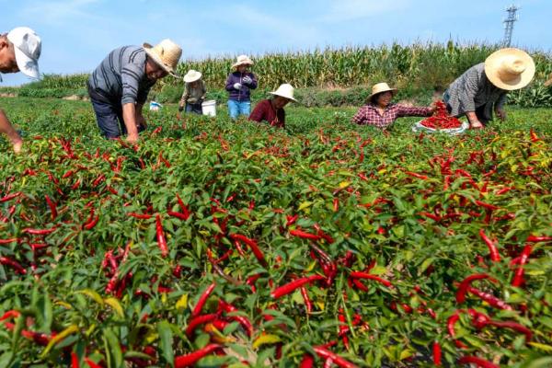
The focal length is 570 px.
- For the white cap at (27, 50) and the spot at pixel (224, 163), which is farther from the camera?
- the white cap at (27, 50)
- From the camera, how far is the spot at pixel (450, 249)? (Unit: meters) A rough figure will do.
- approximately 1.6 m
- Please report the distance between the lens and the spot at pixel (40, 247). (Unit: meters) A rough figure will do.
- approximately 1.8 m
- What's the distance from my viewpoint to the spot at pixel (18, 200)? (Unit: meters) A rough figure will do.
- approximately 1.9 m
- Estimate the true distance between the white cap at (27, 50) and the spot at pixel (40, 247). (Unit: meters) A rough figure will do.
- approximately 1.1 m
